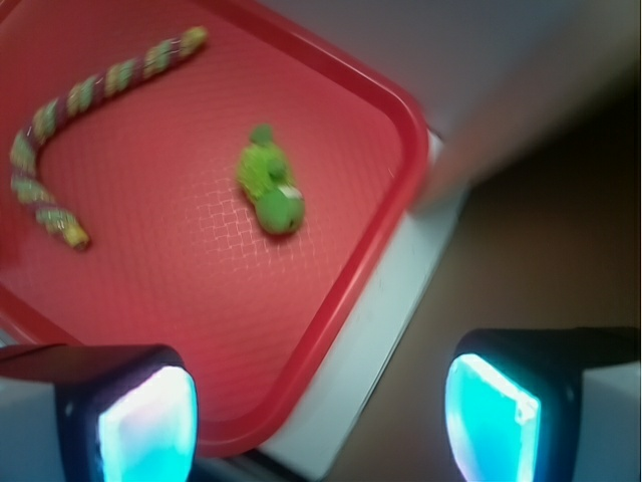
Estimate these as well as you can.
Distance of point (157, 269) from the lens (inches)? Its depth is about 10.1 in.
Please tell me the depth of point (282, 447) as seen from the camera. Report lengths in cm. 24.9 cm.
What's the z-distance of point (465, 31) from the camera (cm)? Point (465, 31) sits about 21.9 cm away.
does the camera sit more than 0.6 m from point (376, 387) No.
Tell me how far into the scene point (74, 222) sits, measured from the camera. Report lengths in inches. I'd say 9.5 in.
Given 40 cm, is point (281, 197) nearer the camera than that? Yes.
